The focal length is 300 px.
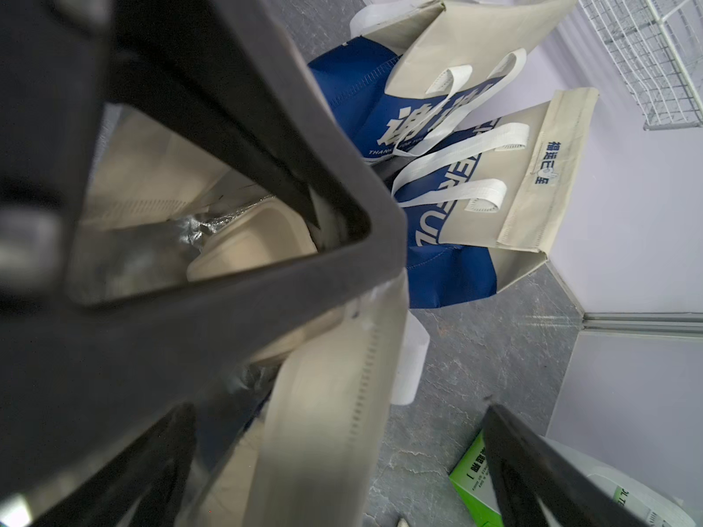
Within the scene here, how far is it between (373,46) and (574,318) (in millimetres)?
707

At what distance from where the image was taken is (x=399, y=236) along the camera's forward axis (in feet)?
0.23

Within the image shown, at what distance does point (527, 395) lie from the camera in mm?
583

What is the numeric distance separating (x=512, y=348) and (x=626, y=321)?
0.995 ft

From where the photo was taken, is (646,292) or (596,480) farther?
(646,292)

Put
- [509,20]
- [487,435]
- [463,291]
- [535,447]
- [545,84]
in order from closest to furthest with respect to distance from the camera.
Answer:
1. [535,447]
2. [487,435]
3. [509,20]
4. [463,291]
5. [545,84]

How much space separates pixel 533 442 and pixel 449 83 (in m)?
0.26

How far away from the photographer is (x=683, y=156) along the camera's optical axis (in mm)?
445

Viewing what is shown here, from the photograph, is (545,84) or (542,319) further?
(542,319)

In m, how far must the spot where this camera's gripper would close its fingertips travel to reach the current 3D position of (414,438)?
0.41

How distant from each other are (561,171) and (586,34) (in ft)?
1.03

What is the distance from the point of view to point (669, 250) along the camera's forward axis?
1.745 feet

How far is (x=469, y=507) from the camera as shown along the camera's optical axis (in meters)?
0.46

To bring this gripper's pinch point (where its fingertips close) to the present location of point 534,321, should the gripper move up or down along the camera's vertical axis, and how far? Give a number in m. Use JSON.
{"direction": "down", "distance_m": 0.061}

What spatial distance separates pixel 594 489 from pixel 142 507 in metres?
0.11

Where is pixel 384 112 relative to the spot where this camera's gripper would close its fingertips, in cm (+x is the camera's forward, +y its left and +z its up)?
(18.7, -3.6, 18.4)

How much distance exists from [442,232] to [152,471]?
0.856 feet

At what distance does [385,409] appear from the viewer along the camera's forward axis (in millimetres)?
81

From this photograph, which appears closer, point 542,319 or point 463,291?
point 463,291

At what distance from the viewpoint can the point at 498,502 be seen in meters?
0.09

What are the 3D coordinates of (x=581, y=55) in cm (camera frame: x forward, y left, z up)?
(43.9, -33.2, 28.1)

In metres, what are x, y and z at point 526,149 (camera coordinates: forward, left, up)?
(0.295, -0.170, 0.104)

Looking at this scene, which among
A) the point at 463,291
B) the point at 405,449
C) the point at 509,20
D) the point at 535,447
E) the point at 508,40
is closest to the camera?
the point at 535,447

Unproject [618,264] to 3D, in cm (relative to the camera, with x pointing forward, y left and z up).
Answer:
(60.2, -51.7, -0.1)

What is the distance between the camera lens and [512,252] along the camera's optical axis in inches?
10.82

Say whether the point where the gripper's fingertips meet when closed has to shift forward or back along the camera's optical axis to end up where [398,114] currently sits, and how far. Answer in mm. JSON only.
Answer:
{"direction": "forward", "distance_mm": 195}

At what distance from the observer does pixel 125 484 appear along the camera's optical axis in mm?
67
